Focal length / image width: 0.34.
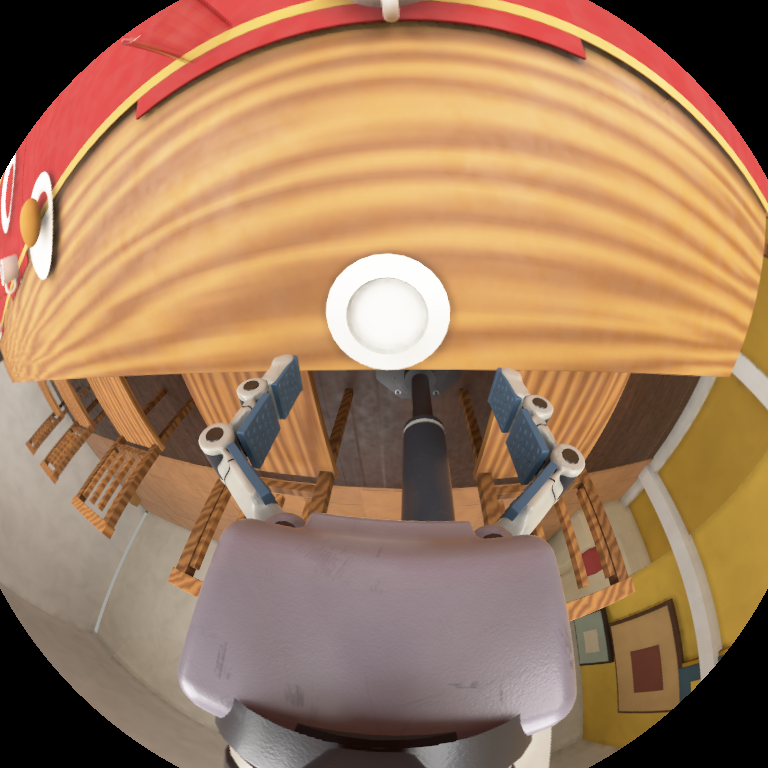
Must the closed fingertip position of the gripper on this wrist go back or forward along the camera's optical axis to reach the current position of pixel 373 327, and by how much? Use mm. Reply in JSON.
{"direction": "forward", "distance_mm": 80}

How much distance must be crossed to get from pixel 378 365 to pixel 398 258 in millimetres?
97

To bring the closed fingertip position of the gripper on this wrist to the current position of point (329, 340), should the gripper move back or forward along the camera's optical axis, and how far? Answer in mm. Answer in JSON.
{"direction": "forward", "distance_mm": 92}

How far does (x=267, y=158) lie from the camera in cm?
13.9

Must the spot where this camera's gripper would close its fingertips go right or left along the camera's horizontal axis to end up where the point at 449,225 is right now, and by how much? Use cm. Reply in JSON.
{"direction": "right", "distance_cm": 4.3}

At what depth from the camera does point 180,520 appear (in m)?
2.968

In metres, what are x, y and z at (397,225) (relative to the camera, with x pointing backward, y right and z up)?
(-0.172, 0.010, 0.119)

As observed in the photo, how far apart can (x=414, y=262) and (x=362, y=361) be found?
0.099 metres

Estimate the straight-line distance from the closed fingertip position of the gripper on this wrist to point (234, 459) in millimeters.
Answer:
90

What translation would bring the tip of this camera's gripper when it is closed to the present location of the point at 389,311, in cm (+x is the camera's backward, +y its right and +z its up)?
(-7.1, -0.2, 5.6)

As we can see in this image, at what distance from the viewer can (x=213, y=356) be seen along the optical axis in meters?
0.250

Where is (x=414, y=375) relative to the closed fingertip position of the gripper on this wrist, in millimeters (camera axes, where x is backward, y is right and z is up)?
(-791, 102, 27)

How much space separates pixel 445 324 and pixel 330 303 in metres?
0.097

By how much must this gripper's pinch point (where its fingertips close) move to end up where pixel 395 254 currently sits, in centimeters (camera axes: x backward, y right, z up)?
(-4.6, 0.2, 9.6)

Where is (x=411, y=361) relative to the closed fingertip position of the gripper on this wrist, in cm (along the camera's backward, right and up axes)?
(-9.3, 1.8, 1.7)

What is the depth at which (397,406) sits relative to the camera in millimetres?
1236

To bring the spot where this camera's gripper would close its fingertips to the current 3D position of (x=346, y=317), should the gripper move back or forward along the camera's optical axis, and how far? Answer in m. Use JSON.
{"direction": "forward", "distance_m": 0.071}

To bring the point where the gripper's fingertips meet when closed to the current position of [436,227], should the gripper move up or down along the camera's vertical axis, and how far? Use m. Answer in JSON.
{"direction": "up", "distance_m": 0.114}

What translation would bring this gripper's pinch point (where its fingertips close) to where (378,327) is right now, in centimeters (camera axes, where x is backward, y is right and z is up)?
(-8.0, -1.1, 4.5)

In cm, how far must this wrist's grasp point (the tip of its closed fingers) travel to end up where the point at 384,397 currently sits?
107.3
